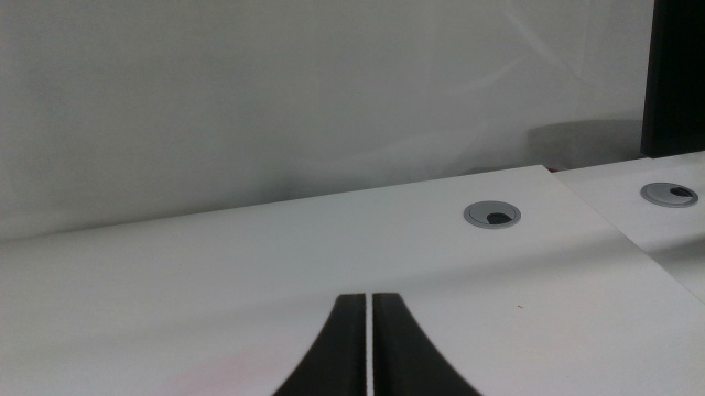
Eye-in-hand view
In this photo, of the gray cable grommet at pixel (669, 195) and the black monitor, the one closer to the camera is the black monitor.
